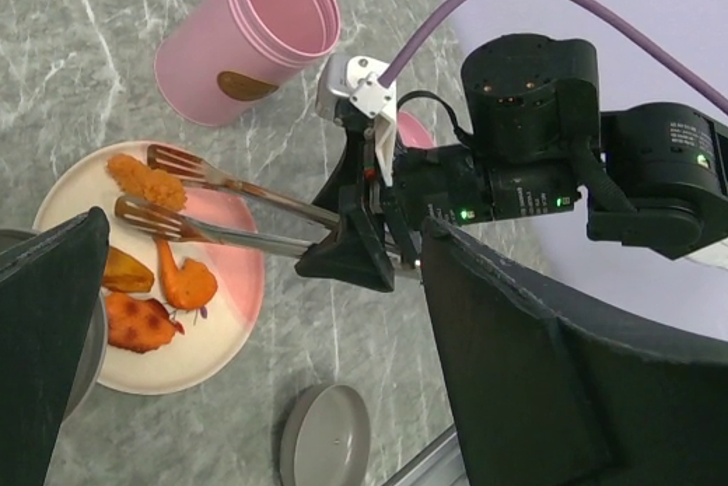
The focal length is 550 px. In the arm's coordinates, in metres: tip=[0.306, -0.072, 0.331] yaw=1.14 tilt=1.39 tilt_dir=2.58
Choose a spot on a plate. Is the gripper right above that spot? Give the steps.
Plate: at (196, 353)
Where the gripper would land: (9, 350)
Offset right in the picture ≈ 0.144 m
Offset up in the picture ≈ 0.011 m
Picture right, in the arm's axes = (cos(yaw), sin(yaw)) = (cos(1.14), sin(1.14)) = (0.418, 0.909)
Picture up, in the arm's axes = (-sin(yaw), cos(yaw)) = (-0.909, 0.418)
Move = offset right · picture right + offset up · picture up = 0.144 · (0.418, 0.909) + 0.011 · (-0.909, 0.418) = (0.050, 0.135) m
New position = tip + move = (0.306, -0.072) + (0.050, 0.135) = (0.356, 0.063) m
Length of the move = √(0.050² + 0.135²) = 0.144 m
Lined up (within 0.02 m)? 0.144 ≥ 0.02, so no
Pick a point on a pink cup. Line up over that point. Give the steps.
Pink cup: at (283, 7)
Where the gripper would land: (9, 350)
Offset right in the picture ≈ 0.150 m
Offset up in the picture ≈ 0.312 m
Picture right, in the arm's axes = (cos(yaw), sin(yaw)) = (cos(1.14), sin(1.14)) = (0.418, 0.909)
Picture up, in the arm's axes = (-sin(yaw), cos(yaw)) = (-0.909, 0.418)
Move = offset right · picture right + offset up · picture up = 0.150 · (0.418, 0.909) + 0.312 · (-0.909, 0.418) = (-0.221, 0.267) m
New position = tip + move = (0.306, -0.072) + (-0.221, 0.267) = (0.085, 0.195) m
Length of the move = √((-0.221)² + 0.267²) = 0.347 m
Lined up to begin with (within 0.02 m)? 0.347 ≥ 0.02, so no
